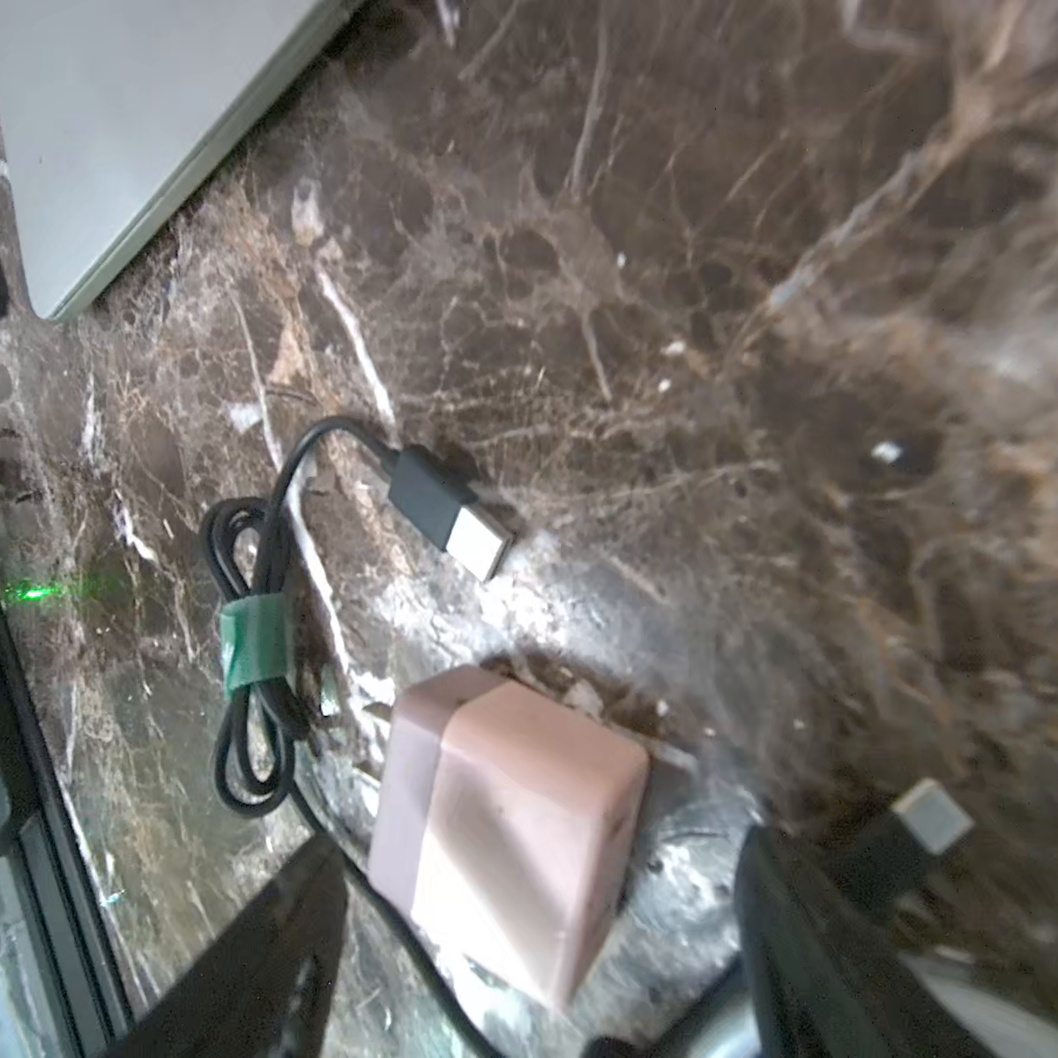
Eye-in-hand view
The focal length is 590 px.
Physically, the connector seen at column 432, row 497 is about 3.3 cm in length.
The pink charger seen at column 508, row 809 lies at a distance from the connector seen at column 432, row 497 of about 6.2 cm.
A gripper closing on the connector seen at column 432, row 497 needs an opening of about 1.5 cm.
